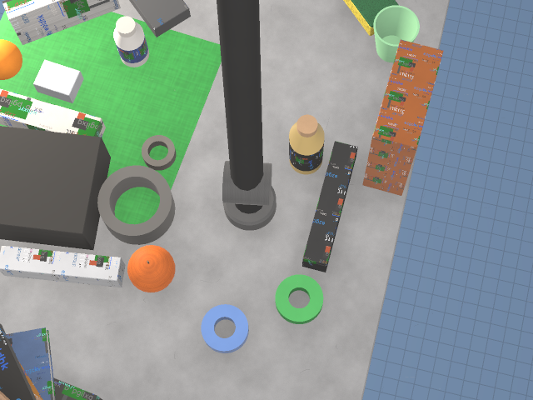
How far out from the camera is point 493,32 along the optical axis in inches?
103.14

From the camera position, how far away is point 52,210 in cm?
149.8

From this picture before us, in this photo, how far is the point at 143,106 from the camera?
1643 millimetres

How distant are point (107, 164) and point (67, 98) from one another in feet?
0.43

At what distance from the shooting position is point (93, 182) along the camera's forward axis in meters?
1.52

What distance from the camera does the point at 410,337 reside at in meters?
2.38

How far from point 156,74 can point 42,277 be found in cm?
37.5

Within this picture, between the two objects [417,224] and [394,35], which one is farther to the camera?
[417,224]

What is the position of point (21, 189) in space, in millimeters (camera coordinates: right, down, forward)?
(-360, -15, 1509)

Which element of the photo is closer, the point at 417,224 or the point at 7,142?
the point at 7,142

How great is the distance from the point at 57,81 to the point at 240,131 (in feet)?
1.44

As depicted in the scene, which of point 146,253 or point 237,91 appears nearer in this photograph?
point 237,91

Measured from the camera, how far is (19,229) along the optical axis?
4.944ft

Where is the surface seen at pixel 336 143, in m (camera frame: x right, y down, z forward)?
(0.106, -0.086, 1.566)

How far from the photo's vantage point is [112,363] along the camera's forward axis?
4.964ft

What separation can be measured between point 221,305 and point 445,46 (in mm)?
1329

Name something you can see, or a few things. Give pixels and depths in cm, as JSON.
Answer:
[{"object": "bottle", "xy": [131, 42], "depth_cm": 159.3}]

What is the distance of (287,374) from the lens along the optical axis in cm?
150.2
